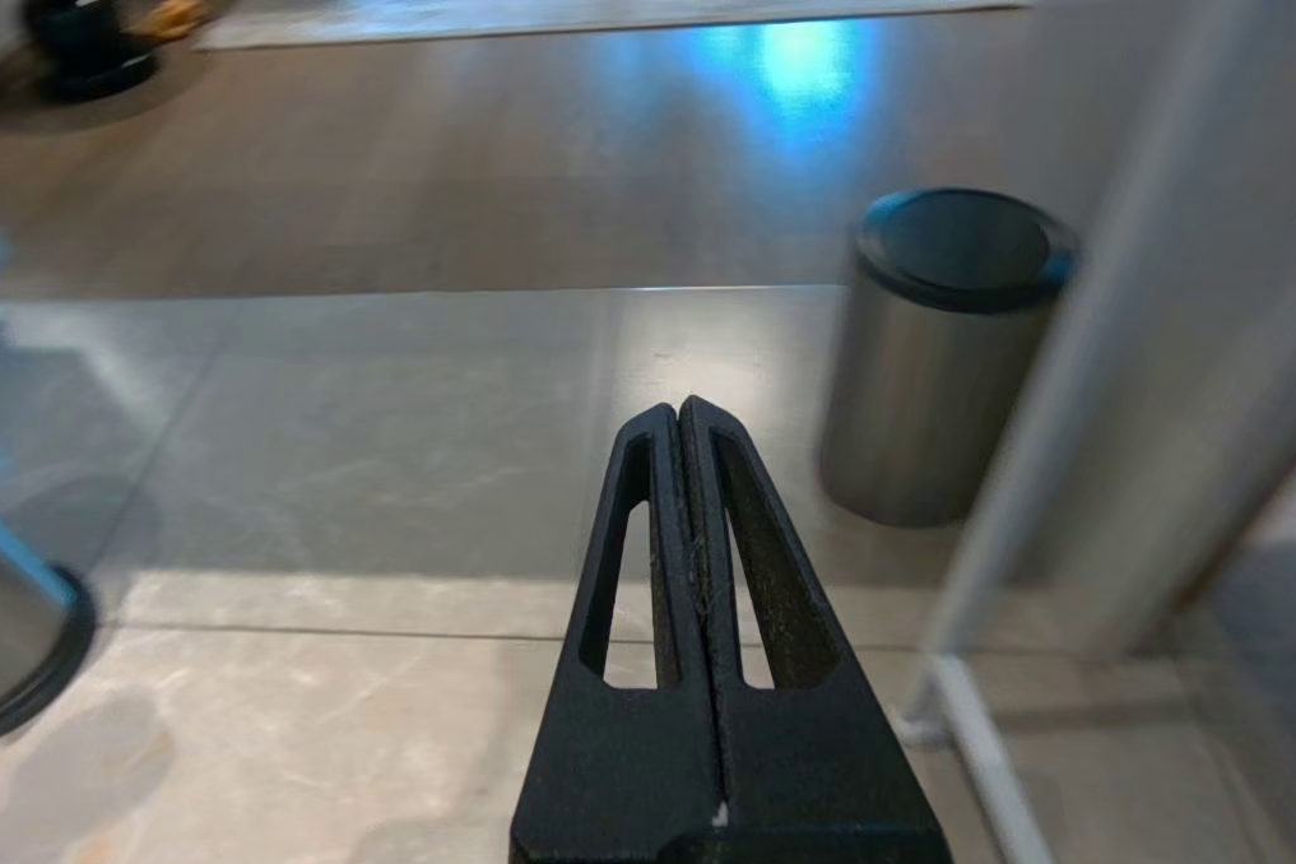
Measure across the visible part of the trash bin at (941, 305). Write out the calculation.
Physical span: about 35.6 cm
Opposite edges: (855, 511), (988, 193)
Apparent span = sqrt((988 - 855)^2 + (511 - 193)^2) = 345 px
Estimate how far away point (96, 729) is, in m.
0.83
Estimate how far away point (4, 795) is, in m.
0.79
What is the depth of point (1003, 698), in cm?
78.5
